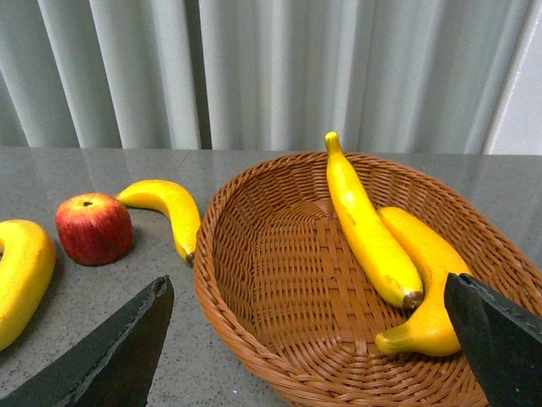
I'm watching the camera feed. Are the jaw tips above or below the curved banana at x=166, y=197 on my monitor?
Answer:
below
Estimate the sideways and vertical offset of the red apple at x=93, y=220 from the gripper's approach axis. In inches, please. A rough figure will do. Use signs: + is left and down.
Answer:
(7, 4)
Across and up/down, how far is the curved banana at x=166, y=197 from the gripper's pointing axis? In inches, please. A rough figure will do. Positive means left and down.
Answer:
(5, 5)
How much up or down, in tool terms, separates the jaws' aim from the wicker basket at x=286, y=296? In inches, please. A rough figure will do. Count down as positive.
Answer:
6
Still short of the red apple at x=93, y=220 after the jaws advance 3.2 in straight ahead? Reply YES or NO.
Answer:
YES
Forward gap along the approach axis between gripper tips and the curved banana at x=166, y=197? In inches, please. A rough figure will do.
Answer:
11
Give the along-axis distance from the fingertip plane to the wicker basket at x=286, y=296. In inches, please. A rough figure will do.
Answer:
6
